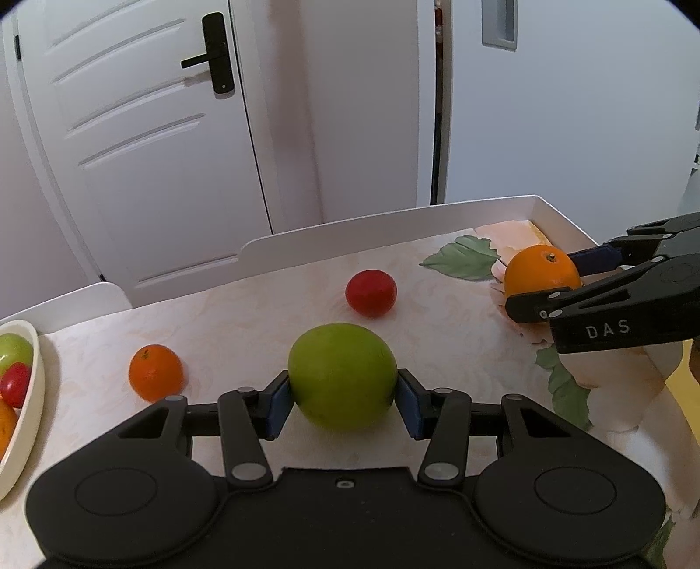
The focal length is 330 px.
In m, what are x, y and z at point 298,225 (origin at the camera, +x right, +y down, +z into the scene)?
(-0.182, -0.294, 1.201)

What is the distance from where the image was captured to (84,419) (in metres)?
0.163

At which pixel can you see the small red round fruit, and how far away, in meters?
(370, 292), 0.206 meters

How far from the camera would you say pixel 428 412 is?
0.333ft

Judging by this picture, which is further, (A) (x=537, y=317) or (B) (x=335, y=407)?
(A) (x=537, y=317)

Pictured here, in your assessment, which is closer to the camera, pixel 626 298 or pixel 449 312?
pixel 626 298

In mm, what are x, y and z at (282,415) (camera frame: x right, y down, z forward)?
(-25, 43, 118)

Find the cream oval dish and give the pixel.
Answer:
(37,381)

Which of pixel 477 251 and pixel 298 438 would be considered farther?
pixel 477 251

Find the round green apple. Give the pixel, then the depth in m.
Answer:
[342,375], 0.124 m

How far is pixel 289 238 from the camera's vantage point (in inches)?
9.30

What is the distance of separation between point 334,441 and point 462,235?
0.200 meters

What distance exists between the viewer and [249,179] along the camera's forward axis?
3.341ft

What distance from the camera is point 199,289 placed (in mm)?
1274

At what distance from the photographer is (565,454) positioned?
57 millimetres

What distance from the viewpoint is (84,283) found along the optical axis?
101.2cm

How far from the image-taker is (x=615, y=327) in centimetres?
9.6

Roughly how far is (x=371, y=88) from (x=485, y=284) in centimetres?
29.5

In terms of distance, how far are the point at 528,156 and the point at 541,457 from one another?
1.220 ft

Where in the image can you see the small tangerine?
(155, 372)
